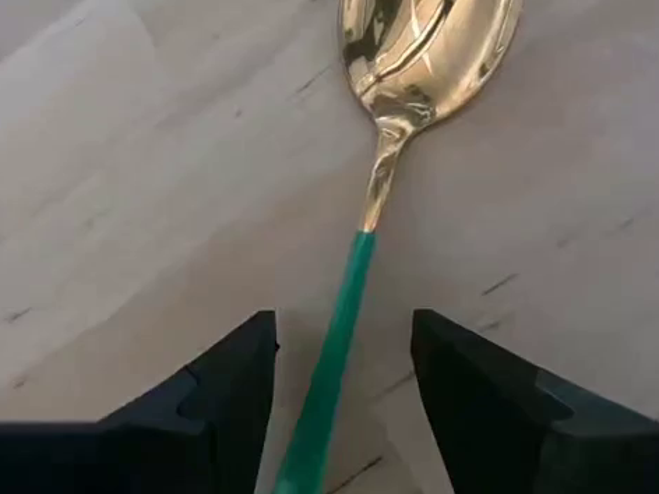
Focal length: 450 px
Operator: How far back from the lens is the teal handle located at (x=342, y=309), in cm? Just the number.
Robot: 10.9
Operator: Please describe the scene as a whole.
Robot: A gold spoon with a teal green handle rests on a pale, wood-patterned surface marked with short dark streaks. Two black gripper fingers extend into view from the lower left and lower right, on either side of the handle.
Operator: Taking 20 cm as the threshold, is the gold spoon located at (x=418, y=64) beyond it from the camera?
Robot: No.
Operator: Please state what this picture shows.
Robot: The picture shows a spoon with a shiny gold bowl and a teal handle lying on a pale surface, with two black gripper fingers at the lower edge.
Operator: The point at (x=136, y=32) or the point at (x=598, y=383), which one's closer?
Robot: point at (x=598, y=383)
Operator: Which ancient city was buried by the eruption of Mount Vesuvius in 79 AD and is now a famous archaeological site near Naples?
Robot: Pompeii
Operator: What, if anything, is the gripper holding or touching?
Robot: The gripper does not appear to be holding anything.
